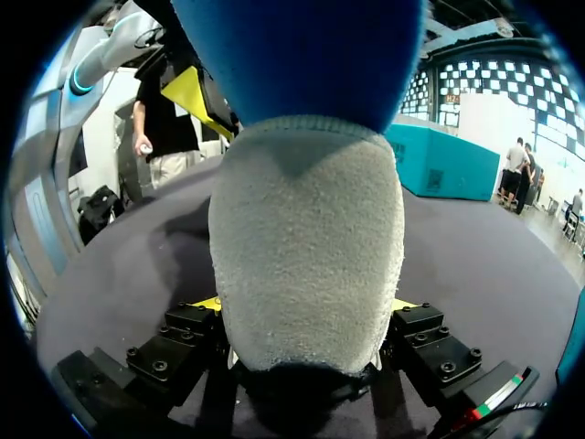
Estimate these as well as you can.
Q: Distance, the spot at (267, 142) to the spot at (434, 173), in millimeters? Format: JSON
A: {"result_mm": 388}
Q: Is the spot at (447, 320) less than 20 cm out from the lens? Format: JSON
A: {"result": true}
